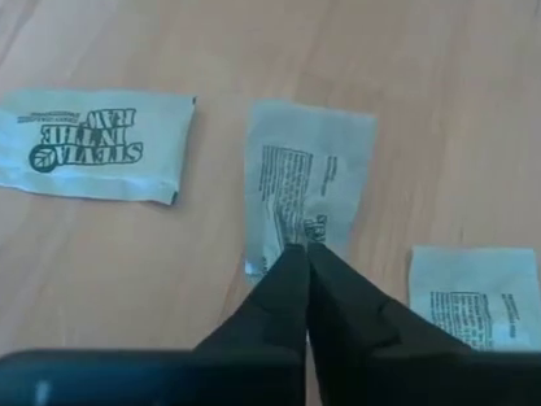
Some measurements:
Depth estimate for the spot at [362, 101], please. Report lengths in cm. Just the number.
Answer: 12.8
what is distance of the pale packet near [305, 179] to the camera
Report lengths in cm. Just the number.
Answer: 11.5
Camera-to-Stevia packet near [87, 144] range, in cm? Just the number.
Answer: 12.3
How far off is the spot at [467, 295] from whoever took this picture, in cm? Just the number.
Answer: 10.9
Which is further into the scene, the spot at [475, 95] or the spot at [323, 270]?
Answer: spot at [475, 95]
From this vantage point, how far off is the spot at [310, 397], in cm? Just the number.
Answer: 10.2
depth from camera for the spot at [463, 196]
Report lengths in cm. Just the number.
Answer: 11.9
